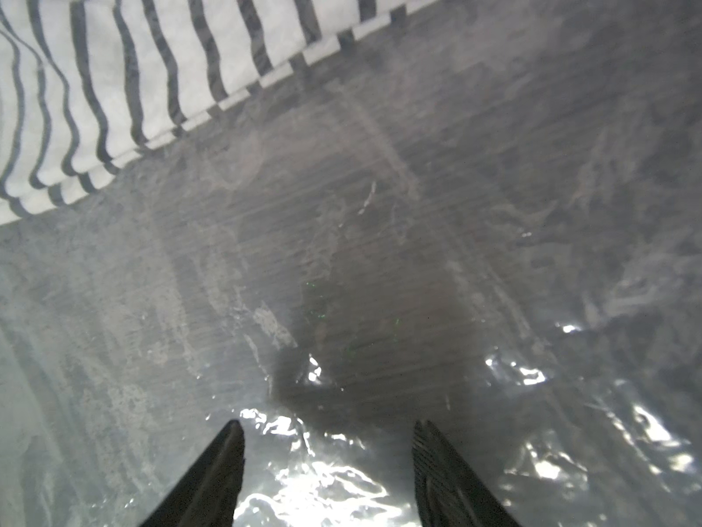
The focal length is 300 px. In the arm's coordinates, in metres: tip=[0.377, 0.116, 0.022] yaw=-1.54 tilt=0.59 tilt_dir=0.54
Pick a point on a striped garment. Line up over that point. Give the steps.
Striped garment: at (88, 91)
Going straight down, the gripper lands at: (344, 425)
Error right in the image ~ -0.115 m
Error up in the image ~ 0.123 m
Image right, in the arm's axes = (cos(yaw), sin(yaw)) = (cos(-1.54), sin(-1.54)) = (0.031, -1.000)
Image up, in the arm's axes = (-sin(yaw), cos(yaw)) = (1.000, 0.031)
Move = error right * image right + error up * image up = -0.115 * (0.031, -1.000) + 0.123 * (1.000, 0.031) = (0.119, 0.119) m
New position = tip + move = (0.377, 0.116) + (0.119, 0.119) = (0.496, 0.235) m
Length of the move = sqrt(0.119**2 + 0.119**2) = 0.168 m
Lined up before the move (within 0.02 m)? 0.168 >= 0.02, so no
